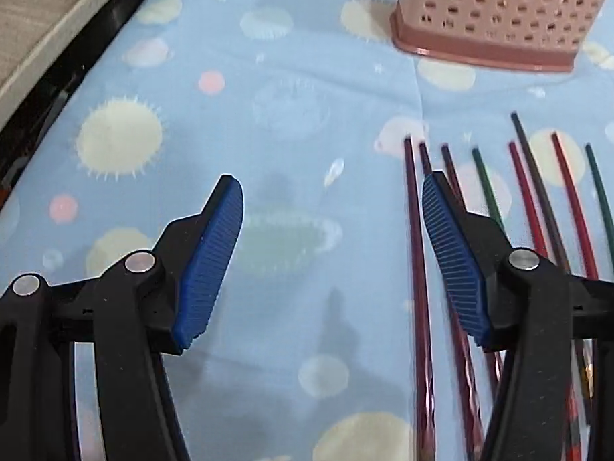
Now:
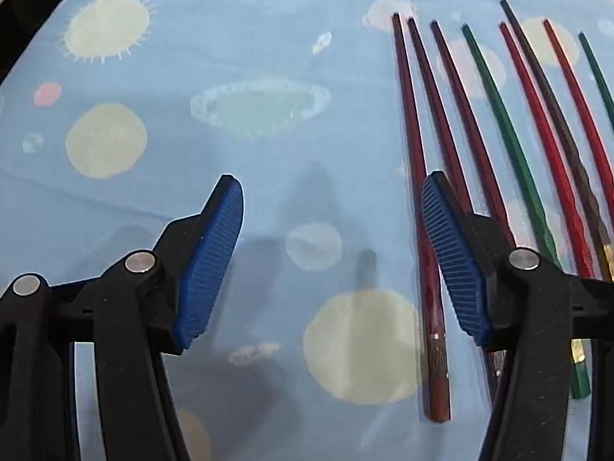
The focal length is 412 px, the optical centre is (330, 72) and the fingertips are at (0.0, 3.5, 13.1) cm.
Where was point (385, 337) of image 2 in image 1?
[383, 453]
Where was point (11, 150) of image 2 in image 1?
[31, 263]
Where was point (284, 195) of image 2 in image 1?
[297, 330]
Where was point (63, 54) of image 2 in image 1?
[77, 165]
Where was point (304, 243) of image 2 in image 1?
[314, 374]
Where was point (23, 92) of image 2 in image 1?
[38, 202]
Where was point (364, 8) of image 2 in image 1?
[376, 130]
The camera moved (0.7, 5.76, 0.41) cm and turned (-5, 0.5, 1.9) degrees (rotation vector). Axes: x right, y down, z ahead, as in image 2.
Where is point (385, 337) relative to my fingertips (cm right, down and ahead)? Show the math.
Same point in image 1: (383, 453)
Lens distortion: too large to triangulate
Depth by eye ≈ 14.2 cm
Right of the camera ≈ 2.2 cm
Down from the camera ≈ 10.9 cm
Offset = (right, down, depth) − fingertips = (2.2, 10.9, 14.2) − (0.0, 3.5, 13.1) = (2.2, 7.4, 1.1) cm
Between the fingers? no
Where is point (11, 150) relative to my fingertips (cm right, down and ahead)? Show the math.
Same point in image 1: (31, 263)
Lens distortion: too large to triangulate
Depth by eye ≈ 17.6 cm
Right of the camera ≈ -17.9 cm
Down from the camera ≈ 4.4 cm
Offset = (right, down, depth) − fingertips = (-17.9, 4.4, 17.6) − (0.0, 3.5, 13.1) = (-17.9, 0.9, 4.5) cm
Between the fingers? no
